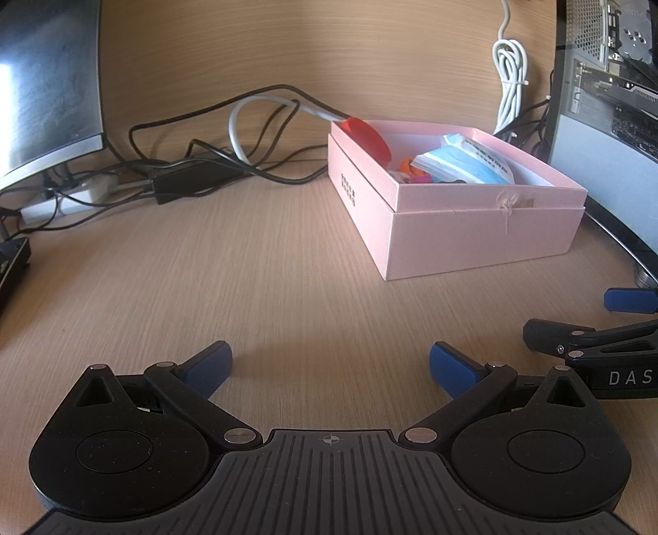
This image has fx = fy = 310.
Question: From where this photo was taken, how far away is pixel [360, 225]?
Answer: 23.9 cm

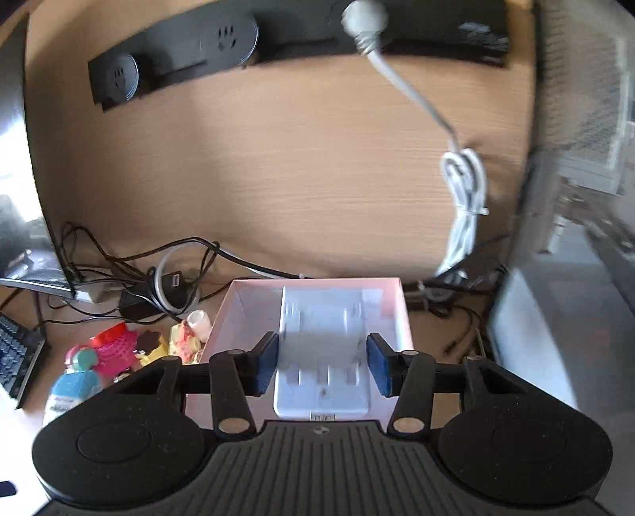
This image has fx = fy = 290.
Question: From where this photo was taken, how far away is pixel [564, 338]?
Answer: 16.2 cm

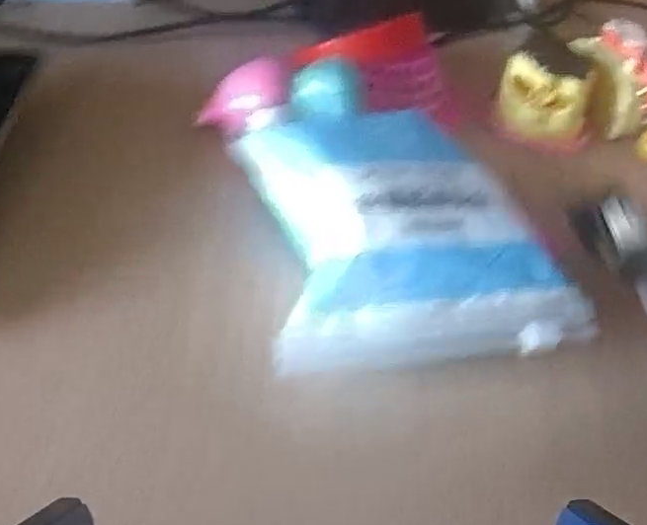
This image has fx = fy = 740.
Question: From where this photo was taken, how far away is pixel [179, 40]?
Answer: 37.9 cm

